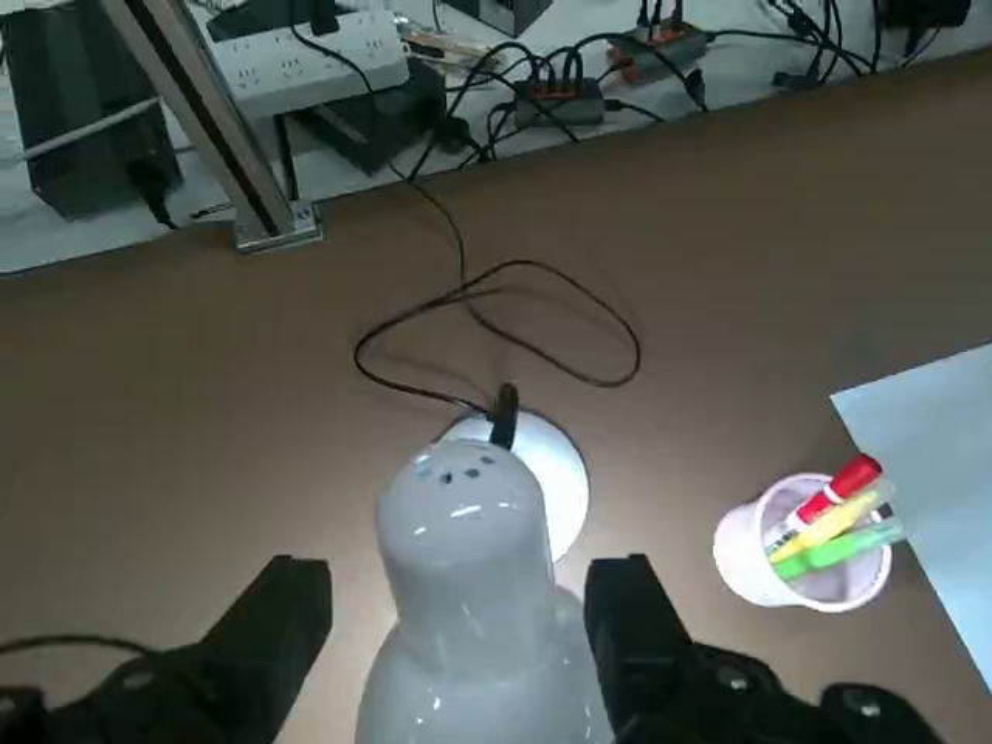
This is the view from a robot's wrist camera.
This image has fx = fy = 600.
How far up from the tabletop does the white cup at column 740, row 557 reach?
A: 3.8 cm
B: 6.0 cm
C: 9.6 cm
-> C
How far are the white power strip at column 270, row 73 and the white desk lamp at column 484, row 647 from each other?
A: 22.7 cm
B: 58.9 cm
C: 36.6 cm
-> B
